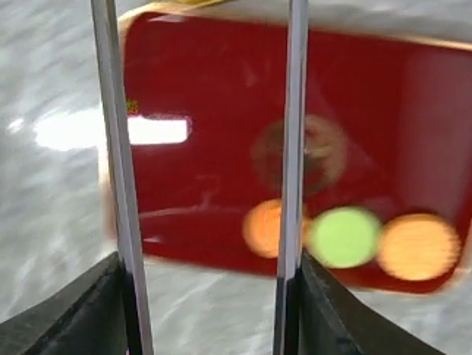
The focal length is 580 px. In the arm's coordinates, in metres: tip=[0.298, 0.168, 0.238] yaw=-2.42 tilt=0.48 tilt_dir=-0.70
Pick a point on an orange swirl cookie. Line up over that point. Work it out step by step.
Orange swirl cookie: pixel (419, 248)
Spot straight below the gripper: (254, 84)
Offset right in the picture ≈ 0.111 m
Offset up in the picture ≈ -0.106 m
Picture right, in the arm's axes = (cos(yaw), sin(yaw)) = (cos(-2.42), sin(-2.42)) = (-0.751, -0.661)
Picture up, in the arm's axes = (-sin(yaw), cos(yaw)) = (0.661, -0.751)
Move = offset right * picture right + offset up * picture up = 0.111 * (-0.751, -0.661) + (-0.106) * (0.661, -0.751) = (-0.153, 0.006) m
New position = tip + move = (0.298, 0.168) + (-0.153, 0.006) = (0.145, 0.174) m
Distance to move = sqrt((-0.153)^2 + 0.006^2) = 0.153 m
Already lined up (within 0.02 m)? 0.153 >= 0.02, so no
